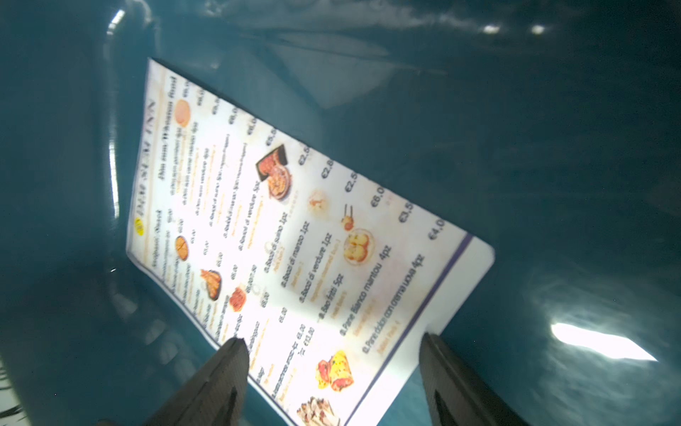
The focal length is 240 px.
[request] what correction lines the end effector up with the menu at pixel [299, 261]? horizontal and vertical
[reply] 17 millimeters to the left and 17 millimeters up
[request] How far is the menu beyond where the jaws currently end, along the gripper axis?
[reply] 29 millimeters
